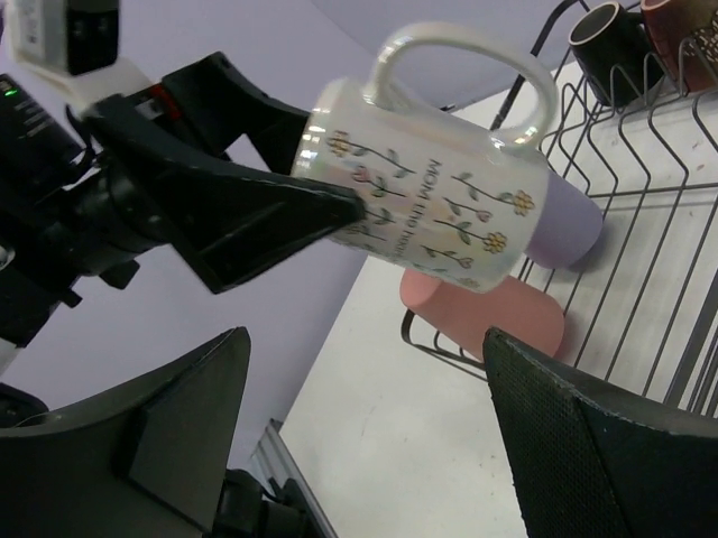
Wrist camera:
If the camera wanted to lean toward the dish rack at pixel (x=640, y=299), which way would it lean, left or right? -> right
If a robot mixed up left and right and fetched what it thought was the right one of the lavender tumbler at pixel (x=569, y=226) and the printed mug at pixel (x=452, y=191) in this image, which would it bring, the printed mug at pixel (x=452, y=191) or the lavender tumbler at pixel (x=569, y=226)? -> the printed mug
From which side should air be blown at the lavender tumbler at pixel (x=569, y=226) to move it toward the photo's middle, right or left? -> right
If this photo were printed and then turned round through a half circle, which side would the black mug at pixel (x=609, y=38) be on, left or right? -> left
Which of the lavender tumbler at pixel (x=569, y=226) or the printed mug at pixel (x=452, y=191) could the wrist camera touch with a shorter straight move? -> the printed mug
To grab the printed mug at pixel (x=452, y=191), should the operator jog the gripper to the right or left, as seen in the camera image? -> right
